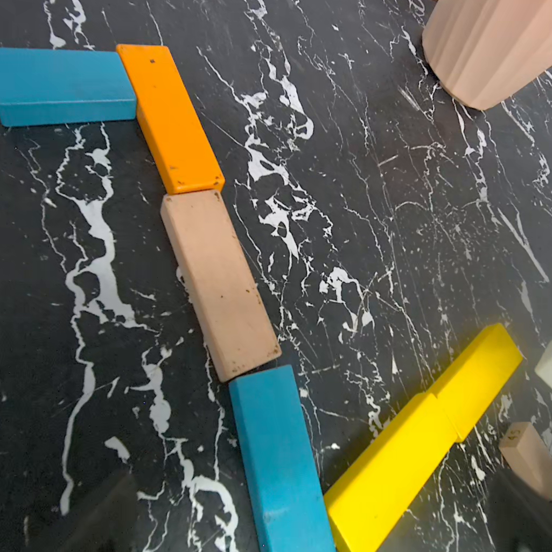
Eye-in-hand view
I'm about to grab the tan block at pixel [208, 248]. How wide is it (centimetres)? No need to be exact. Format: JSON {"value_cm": 3}
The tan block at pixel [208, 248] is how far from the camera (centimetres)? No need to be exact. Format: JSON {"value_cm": 18}
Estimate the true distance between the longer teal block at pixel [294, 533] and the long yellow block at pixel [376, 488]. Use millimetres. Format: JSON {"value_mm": 45}
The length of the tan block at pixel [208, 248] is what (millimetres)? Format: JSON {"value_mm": 89}
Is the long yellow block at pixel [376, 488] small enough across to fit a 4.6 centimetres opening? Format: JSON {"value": true}
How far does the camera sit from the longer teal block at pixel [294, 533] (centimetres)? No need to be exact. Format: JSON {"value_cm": 15}
